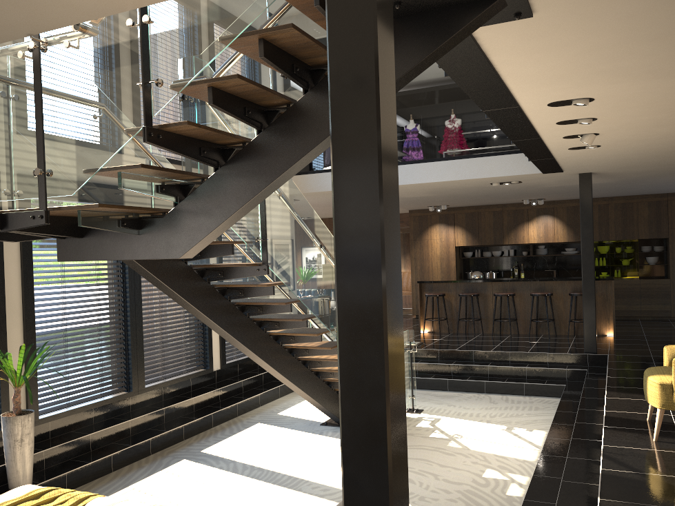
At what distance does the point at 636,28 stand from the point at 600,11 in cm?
39

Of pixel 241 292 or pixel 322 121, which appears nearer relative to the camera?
pixel 322 121

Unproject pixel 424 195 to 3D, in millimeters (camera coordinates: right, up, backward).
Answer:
(1667, 1103, -11745)

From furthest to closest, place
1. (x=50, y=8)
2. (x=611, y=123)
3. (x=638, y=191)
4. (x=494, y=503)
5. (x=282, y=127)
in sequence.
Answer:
(x=638, y=191), (x=611, y=123), (x=494, y=503), (x=282, y=127), (x=50, y=8)

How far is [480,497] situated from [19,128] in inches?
175

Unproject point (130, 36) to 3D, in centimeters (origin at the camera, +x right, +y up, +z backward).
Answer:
(-100, 104, -297)

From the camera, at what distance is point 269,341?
234 inches

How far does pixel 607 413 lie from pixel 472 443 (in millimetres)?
1549

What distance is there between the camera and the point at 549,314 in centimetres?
1126

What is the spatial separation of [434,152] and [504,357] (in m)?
25.2

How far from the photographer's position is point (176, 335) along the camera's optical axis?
802cm

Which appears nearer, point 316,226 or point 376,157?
point 376,157

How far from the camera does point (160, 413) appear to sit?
285 inches

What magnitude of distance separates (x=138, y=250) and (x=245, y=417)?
5074 millimetres

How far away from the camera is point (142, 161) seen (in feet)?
17.2

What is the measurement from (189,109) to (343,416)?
288cm

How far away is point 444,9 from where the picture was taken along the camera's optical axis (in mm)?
2834

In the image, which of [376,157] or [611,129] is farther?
[611,129]

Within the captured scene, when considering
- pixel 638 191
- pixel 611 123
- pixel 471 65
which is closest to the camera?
pixel 471 65

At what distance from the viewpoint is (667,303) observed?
1300cm

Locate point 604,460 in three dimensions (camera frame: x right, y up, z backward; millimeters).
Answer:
(1945, -1515, -4421)

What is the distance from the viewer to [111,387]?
6984 mm

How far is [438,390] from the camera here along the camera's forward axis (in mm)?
9373
